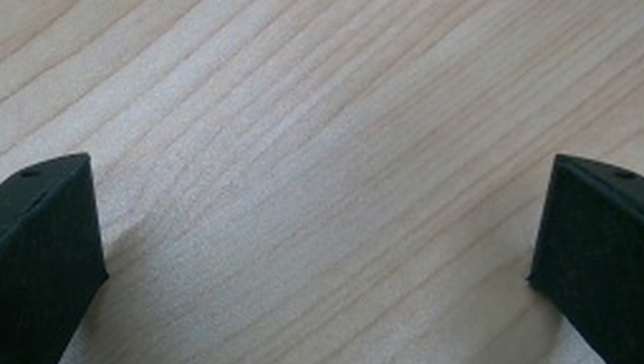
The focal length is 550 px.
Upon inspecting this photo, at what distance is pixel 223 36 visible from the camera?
129mm

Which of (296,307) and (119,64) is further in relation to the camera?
(119,64)

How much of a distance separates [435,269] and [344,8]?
0.07 metres

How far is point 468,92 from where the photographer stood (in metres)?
0.13

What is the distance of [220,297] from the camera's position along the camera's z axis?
0.340 feet

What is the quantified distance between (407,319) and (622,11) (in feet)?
0.32

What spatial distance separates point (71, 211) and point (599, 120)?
111mm

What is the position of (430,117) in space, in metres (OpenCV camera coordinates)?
(0.024, -0.014, 0.124)

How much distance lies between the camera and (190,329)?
0.330 feet

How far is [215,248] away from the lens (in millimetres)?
108

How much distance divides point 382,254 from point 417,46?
0.05 meters

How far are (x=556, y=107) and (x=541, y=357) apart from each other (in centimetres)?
5.6

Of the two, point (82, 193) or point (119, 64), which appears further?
point (119, 64)

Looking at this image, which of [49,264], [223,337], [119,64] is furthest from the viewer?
[119,64]

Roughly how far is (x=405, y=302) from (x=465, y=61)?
0.06m

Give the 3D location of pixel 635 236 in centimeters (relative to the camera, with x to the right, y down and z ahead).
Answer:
(4.3, 0.8, 7.9)

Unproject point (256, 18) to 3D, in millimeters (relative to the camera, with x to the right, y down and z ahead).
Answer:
(-16, -39, 132)

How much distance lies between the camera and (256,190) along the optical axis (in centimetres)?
11.4

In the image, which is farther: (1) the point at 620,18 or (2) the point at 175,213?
(1) the point at 620,18

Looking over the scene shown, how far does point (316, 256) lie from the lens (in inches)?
4.27

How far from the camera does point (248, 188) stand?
114 millimetres

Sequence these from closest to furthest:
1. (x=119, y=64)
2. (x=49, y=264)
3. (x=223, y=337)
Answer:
(x=49, y=264), (x=223, y=337), (x=119, y=64)

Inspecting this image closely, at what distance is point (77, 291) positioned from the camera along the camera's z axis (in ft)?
0.27
